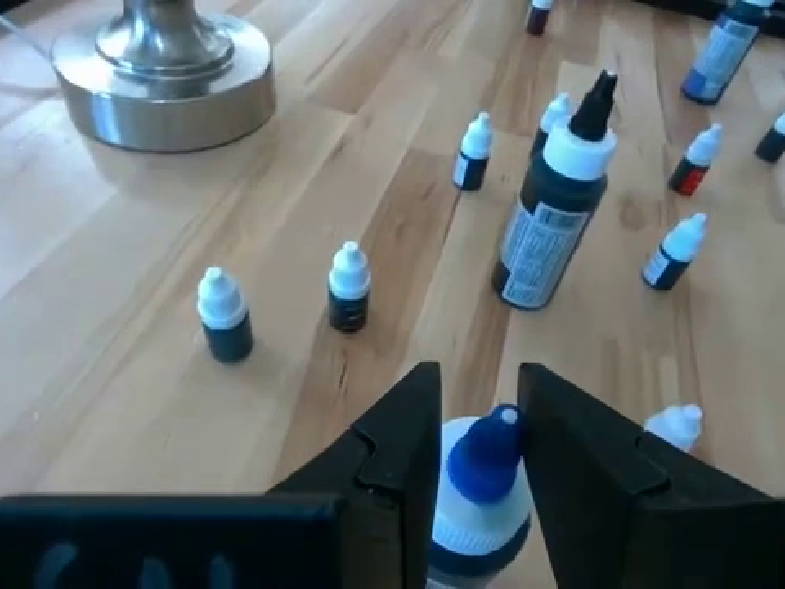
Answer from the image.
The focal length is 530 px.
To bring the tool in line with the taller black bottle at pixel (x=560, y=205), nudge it right.
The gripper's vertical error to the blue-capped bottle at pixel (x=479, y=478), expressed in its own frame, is 0.5 inches down.
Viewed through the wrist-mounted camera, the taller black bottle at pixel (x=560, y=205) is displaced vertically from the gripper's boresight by 0.6 inches up.
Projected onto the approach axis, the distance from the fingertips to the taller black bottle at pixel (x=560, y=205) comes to 5.2 inches.
